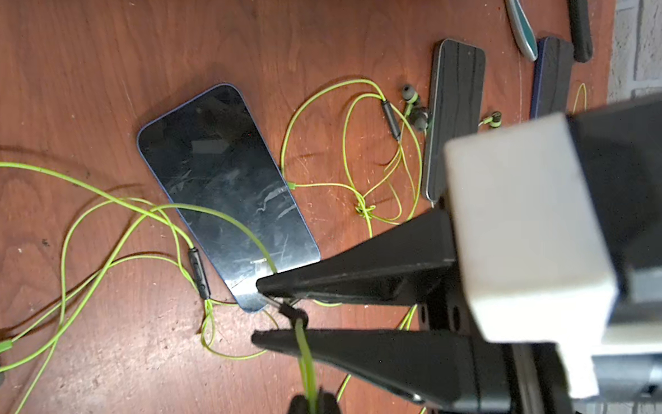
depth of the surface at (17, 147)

around 19.3 centimetres

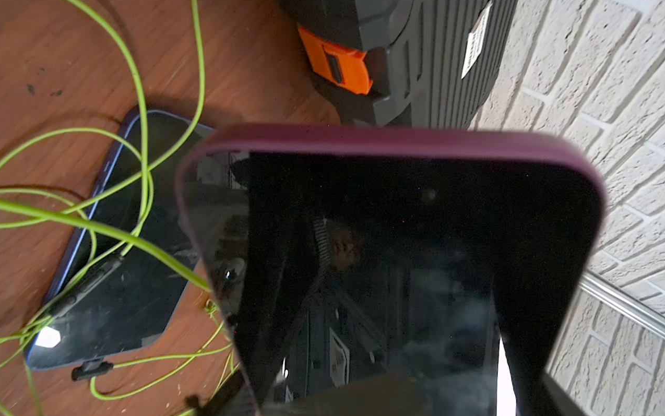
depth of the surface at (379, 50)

around 19.4 centimetres

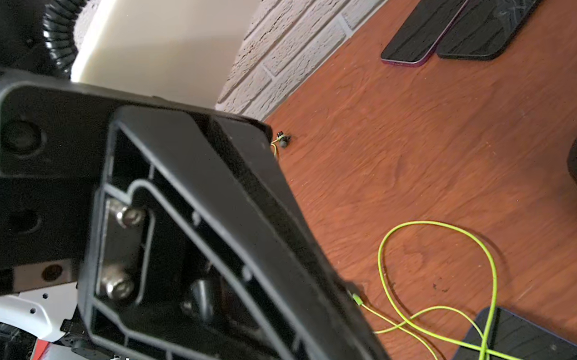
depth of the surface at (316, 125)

around 47.0 centimetres

